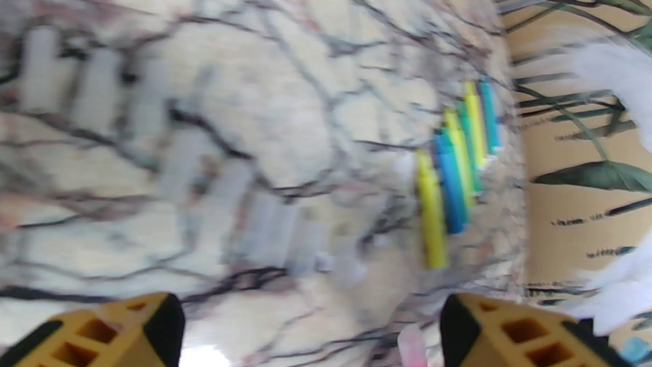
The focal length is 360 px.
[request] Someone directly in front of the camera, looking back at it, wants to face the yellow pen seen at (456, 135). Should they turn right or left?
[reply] left
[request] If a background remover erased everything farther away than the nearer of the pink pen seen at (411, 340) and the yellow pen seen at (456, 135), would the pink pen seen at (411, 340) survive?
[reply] yes
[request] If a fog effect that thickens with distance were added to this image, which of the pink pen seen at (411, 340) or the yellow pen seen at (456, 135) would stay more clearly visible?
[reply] the pink pen
